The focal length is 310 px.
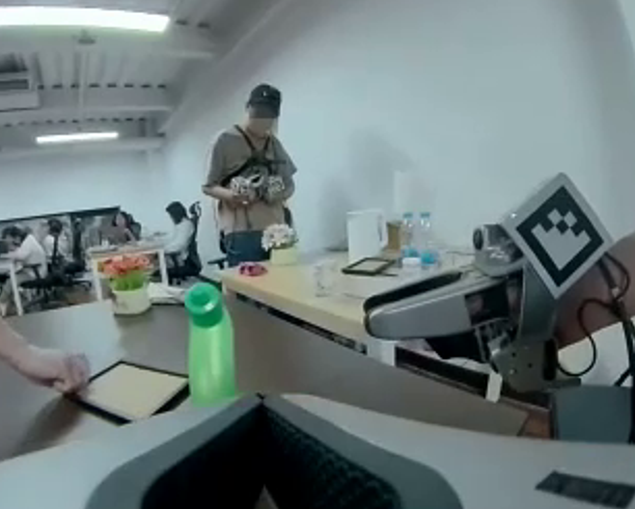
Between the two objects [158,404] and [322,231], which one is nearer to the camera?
[158,404]

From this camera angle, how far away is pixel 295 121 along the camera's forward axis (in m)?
2.361

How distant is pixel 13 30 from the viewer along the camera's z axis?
1.456 m

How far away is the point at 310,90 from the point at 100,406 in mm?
2320

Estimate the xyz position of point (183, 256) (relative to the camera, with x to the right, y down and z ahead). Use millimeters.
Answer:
(-1472, 34, 3243)

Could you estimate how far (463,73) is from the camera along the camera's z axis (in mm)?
1373

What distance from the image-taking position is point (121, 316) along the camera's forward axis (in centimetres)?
82.7

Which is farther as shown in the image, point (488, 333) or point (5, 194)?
point (5, 194)

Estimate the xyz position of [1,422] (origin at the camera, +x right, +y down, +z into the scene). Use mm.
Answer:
(-481, 282, 310)

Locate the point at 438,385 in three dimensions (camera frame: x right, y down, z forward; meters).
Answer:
(0.189, 0.199, 0.460)

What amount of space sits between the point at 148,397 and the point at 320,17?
242.1cm

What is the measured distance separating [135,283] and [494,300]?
0.952 metres

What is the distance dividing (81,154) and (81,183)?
49.2 centimetres

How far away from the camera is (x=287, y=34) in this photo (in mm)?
2160

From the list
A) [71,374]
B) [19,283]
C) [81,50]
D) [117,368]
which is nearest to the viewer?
[71,374]

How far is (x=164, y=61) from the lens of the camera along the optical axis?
3220 millimetres

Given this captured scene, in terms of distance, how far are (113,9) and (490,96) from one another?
7.190 feet

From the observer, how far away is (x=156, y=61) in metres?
3.181

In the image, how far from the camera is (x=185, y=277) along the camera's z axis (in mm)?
3220

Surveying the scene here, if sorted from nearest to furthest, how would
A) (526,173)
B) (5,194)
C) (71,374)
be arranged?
(71,374), (526,173), (5,194)

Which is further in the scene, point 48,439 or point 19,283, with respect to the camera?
point 19,283

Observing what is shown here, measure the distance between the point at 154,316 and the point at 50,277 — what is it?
375.9cm

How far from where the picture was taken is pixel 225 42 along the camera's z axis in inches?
104.99
